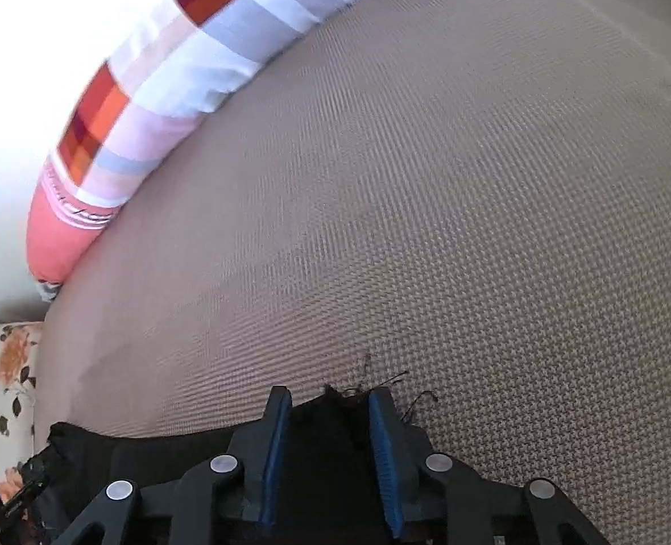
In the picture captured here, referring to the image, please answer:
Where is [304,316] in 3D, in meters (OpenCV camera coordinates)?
(-0.015, 0.022, 0.171)

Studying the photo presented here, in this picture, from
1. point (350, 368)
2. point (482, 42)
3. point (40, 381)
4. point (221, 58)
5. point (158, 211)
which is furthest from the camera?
point (40, 381)

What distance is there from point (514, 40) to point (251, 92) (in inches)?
9.76

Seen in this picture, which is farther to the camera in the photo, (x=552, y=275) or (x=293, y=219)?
(x=293, y=219)

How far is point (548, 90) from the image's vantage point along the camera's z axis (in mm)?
134

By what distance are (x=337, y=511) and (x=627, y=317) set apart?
0.132 m

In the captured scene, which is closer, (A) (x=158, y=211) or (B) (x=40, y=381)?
(A) (x=158, y=211)

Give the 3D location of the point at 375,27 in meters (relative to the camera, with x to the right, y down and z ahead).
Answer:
(0.033, -0.202, 0.235)

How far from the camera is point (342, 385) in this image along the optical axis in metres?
0.146

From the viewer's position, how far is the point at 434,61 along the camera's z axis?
0.601 feet

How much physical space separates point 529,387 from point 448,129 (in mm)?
125

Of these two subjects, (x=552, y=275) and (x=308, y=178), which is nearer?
(x=552, y=275)

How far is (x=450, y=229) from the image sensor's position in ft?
0.466

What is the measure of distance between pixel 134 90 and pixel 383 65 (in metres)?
0.245

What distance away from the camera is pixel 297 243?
0.193 metres

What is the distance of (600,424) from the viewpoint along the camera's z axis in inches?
3.24

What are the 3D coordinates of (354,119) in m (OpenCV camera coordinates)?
(0.012, -0.095, 0.204)

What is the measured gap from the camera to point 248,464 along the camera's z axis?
76 millimetres

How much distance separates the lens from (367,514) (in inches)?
4.40

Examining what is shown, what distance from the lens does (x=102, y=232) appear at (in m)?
0.493

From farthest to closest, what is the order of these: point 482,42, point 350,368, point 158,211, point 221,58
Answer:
point 158,211 → point 221,58 → point 482,42 → point 350,368

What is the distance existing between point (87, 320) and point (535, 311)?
524mm

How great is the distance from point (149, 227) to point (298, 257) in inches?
9.63
